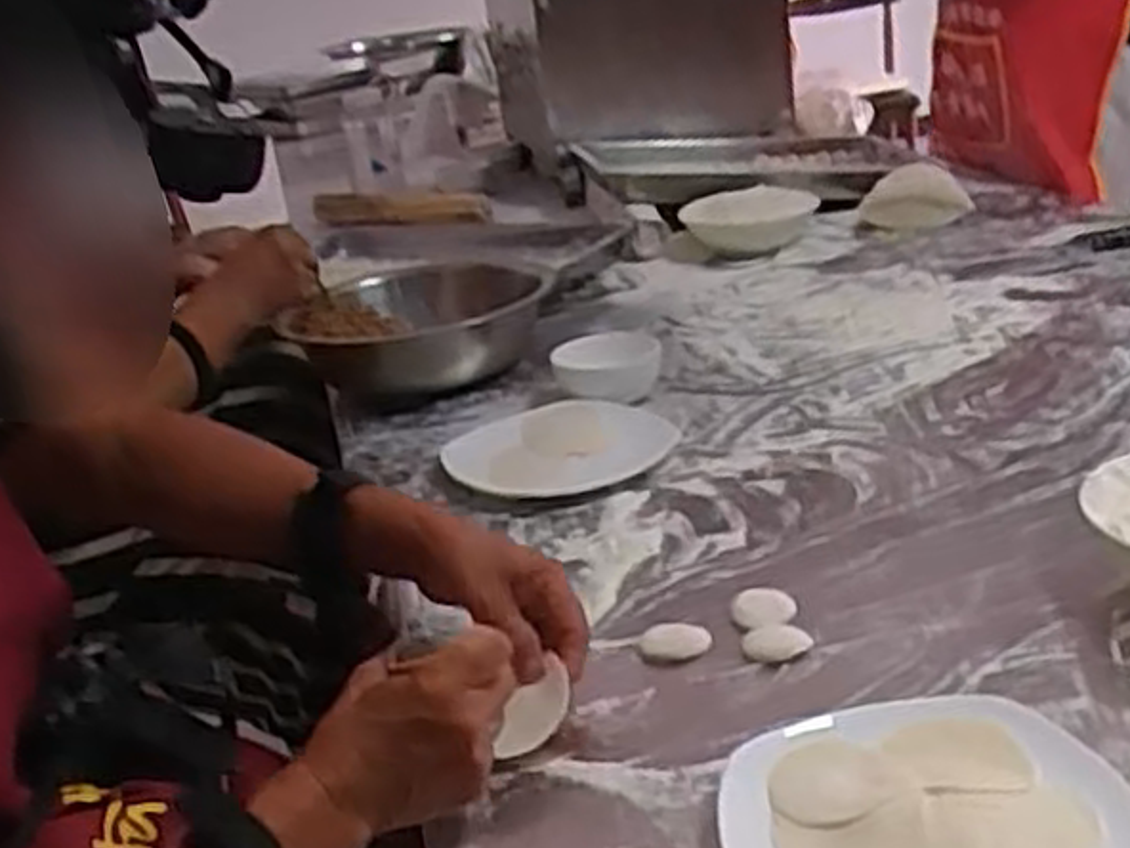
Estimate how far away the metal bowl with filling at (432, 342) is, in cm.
142.6
